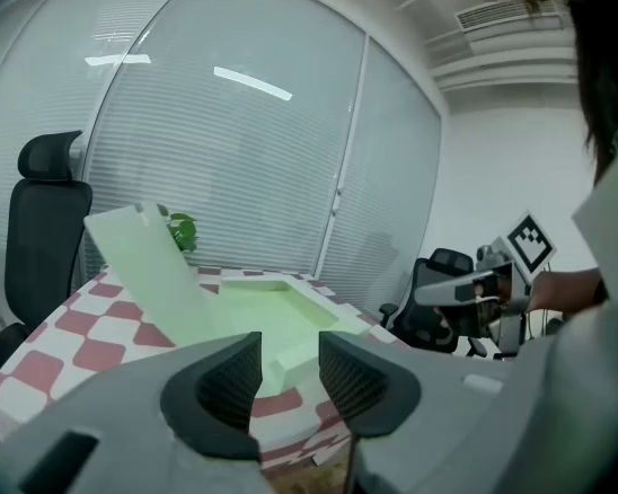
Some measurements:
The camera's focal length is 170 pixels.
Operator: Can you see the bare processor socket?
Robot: no
Operator: Is the camera more than 300 centimetres away from the surface at (427, 282)?
Robot: no
